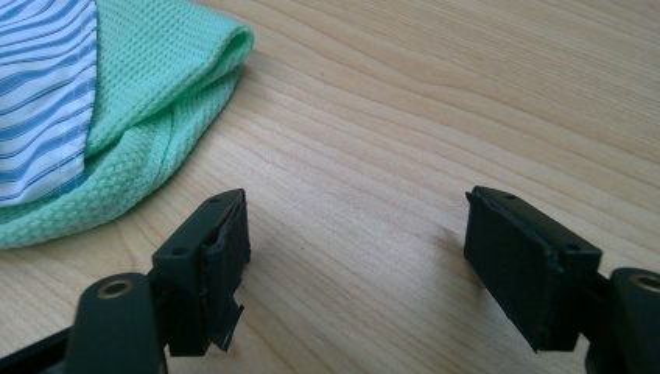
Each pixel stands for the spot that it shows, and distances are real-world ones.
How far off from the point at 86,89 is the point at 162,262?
0.337 ft

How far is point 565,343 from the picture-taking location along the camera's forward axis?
0.066 m

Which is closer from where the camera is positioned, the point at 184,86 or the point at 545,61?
the point at 184,86

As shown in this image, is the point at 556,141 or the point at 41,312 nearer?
the point at 41,312

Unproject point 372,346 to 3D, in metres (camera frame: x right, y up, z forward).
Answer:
(0.012, -0.045, 0.095)

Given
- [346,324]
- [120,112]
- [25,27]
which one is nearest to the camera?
[346,324]

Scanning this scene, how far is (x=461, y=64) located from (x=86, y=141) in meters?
0.152

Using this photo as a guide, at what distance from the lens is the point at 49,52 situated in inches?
5.25

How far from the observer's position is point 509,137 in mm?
130

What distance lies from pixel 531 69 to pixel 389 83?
6.4 centimetres

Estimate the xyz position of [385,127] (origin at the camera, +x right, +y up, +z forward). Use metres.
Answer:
(0.022, 0.023, 0.132)

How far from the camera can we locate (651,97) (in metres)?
0.140

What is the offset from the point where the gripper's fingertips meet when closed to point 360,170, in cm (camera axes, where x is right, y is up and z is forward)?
(0.2, 1.2, 1.1)

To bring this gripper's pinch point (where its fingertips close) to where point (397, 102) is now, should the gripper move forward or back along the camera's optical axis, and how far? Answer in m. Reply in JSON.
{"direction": "forward", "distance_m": 0.026}

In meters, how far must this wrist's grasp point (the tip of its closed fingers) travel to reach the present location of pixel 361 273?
0.022

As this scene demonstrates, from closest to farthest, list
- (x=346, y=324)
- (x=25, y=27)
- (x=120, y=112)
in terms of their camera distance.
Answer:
(x=346, y=324) → (x=120, y=112) → (x=25, y=27)

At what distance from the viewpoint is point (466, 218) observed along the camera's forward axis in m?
0.114

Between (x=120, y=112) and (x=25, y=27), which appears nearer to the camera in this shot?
(x=120, y=112)

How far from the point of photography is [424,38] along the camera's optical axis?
6.22 inches

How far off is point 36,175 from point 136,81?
46 mm

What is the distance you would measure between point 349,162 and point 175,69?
0.241 feet

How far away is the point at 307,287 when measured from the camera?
102 mm

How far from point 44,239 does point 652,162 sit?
0.692ft

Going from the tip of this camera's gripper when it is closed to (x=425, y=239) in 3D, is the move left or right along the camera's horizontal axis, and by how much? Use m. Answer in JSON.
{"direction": "right", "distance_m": 0.022}

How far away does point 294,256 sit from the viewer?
0.107 m

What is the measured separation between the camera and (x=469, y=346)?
95 millimetres

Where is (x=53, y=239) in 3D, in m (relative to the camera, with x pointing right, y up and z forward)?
(-0.091, -0.017, 0.111)
